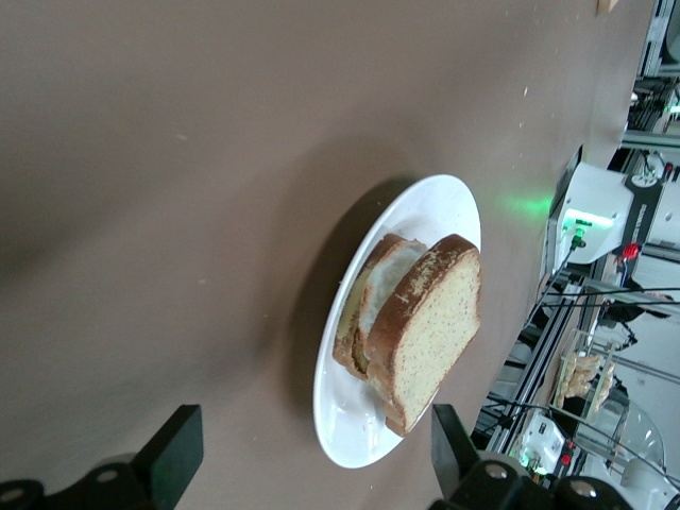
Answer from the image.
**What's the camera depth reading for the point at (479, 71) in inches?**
14.0

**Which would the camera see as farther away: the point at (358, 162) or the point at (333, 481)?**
point at (333, 481)

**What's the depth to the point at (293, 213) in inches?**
8.7

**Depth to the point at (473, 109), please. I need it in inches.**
14.4

